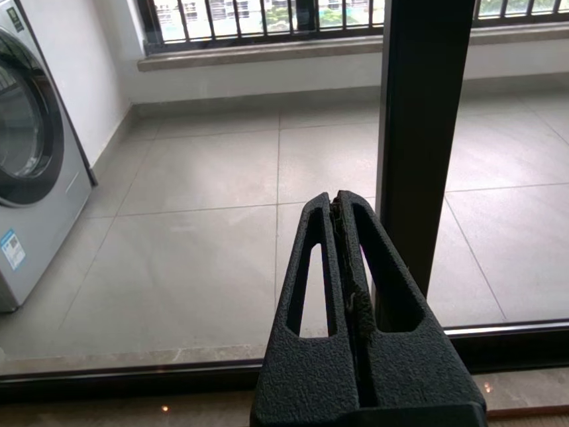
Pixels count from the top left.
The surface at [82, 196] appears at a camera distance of 5.5 feet.
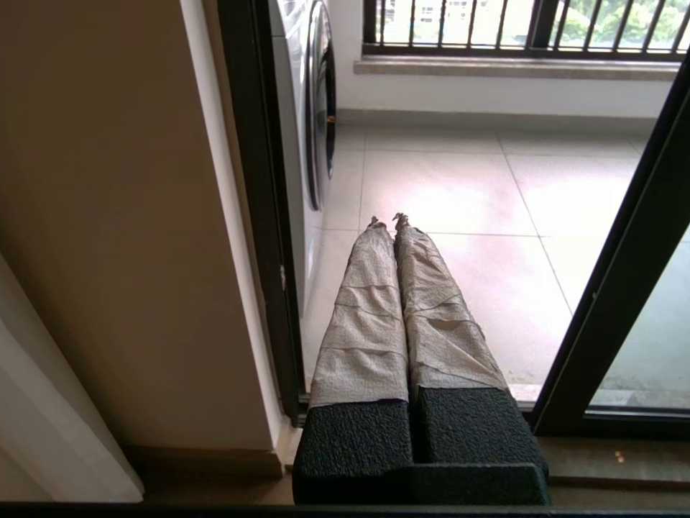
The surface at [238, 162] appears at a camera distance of 1.6 feet.
